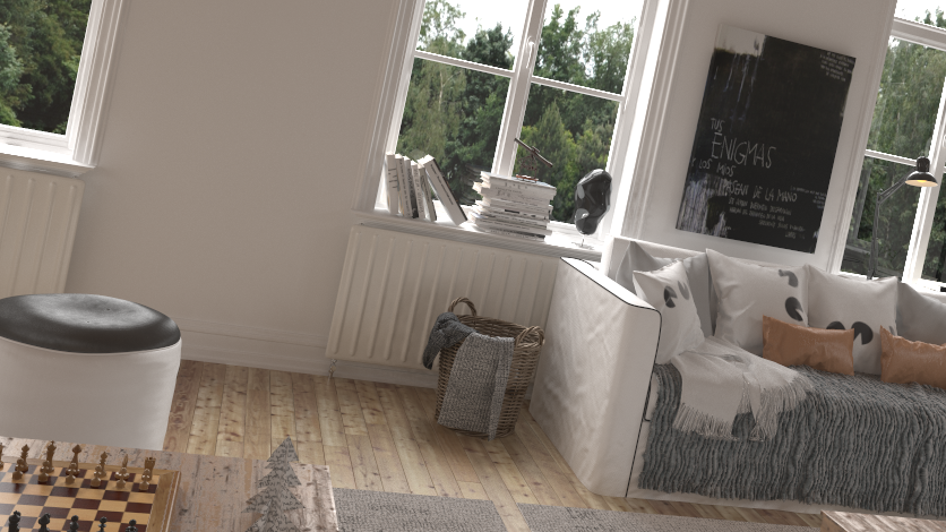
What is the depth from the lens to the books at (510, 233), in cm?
421.3
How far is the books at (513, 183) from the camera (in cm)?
419.8
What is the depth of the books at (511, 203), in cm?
422.9
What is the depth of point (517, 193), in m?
4.21
